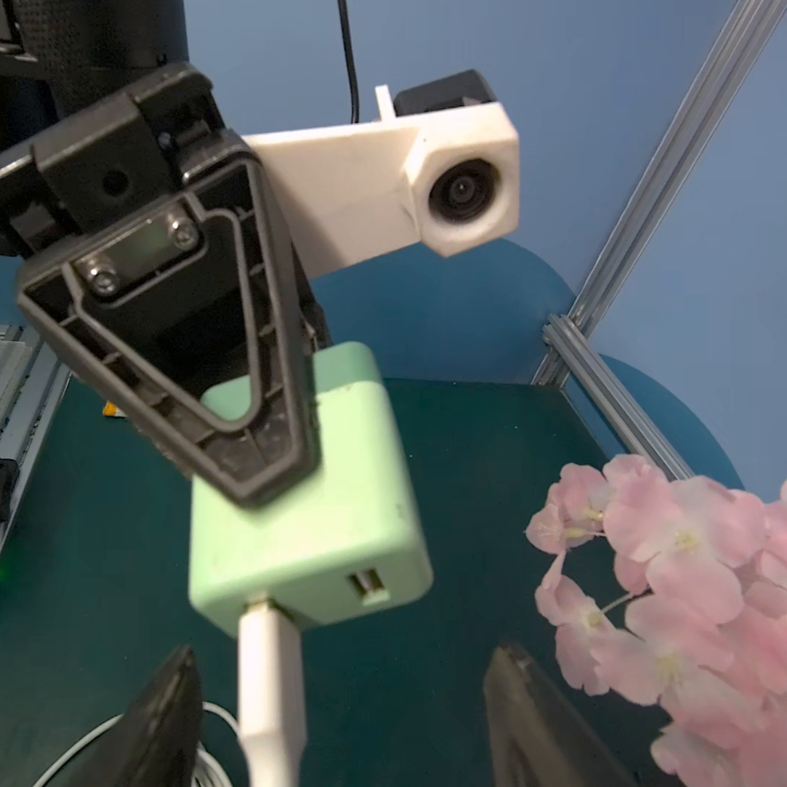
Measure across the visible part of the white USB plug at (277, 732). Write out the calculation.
Real span ~ 1.2 cm
Edge pixels: (238, 734), (306, 731)
Span in the image = sqrt((306 - 238)**2 + (734 - 731)**2) = 68 px
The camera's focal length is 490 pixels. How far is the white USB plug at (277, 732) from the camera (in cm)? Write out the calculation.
Distance from the camera = focal length * real span / span in the image = 490 * 1.2 / 68 = 8.6 cm
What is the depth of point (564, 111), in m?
0.587
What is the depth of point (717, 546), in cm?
15.1
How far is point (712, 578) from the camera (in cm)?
15.0
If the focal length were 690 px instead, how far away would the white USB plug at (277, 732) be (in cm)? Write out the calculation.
Distance from the camera = focal length * real span / span in the image = 690 * 1.2 / 68 = 12.2 cm
